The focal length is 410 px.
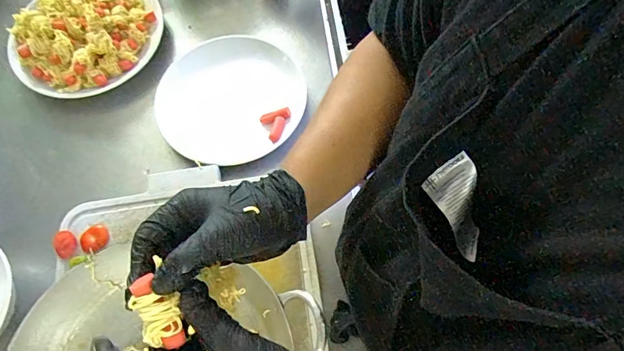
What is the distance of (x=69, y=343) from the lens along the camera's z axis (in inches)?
19.08

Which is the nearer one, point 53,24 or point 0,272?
point 0,272

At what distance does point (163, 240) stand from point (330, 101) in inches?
7.43

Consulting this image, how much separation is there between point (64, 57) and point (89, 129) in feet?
0.389

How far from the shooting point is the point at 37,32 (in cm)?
67.4

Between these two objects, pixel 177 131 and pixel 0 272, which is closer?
pixel 0 272

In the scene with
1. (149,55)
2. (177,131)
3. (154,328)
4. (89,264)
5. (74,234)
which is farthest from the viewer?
(149,55)

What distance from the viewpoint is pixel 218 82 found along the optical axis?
0.655 m

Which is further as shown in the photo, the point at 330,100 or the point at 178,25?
the point at 178,25

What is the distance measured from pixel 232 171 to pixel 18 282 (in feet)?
1.203

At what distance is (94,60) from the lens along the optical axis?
0.660m

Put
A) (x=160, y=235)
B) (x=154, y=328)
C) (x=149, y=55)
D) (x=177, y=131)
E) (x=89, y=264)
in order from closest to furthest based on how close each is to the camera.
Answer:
(x=154, y=328), (x=160, y=235), (x=89, y=264), (x=177, y=131), (x=149, y=55)

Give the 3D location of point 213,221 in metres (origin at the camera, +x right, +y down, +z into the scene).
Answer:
(-0.068, 0.032, 0.277)

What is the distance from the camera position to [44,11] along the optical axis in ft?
2.240

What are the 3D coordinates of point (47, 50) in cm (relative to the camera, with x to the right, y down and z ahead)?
(-43.1, -20.2, 67.4)

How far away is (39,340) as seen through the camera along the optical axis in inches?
18.35

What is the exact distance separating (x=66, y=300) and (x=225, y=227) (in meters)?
0.336

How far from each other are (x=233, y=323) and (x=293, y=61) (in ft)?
1.650

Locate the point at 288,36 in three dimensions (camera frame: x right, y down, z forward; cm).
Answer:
(-4.1, -23.3, 70.4)

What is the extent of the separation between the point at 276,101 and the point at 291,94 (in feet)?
0.093

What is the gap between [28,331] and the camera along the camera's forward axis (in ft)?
1.506

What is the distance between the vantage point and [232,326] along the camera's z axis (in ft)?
0.873

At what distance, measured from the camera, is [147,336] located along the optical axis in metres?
0.256
